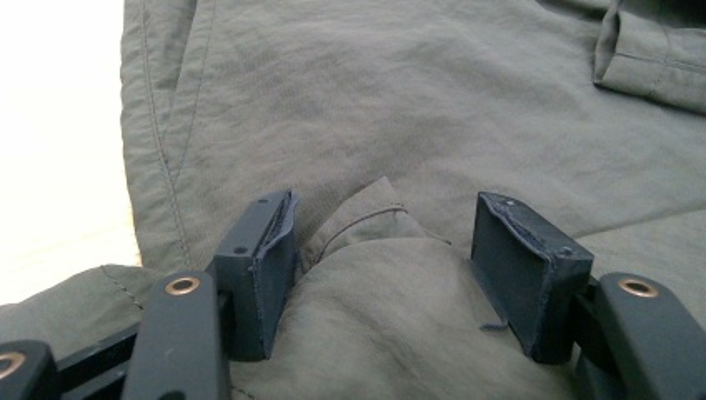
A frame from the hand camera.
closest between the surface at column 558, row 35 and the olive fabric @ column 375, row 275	the olive fabric @ column 375, row 275
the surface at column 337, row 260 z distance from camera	0.08 m
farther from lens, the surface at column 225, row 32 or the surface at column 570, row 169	the surface at column 225, row 32
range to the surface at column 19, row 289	0.10 m
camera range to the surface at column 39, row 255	0.11 m
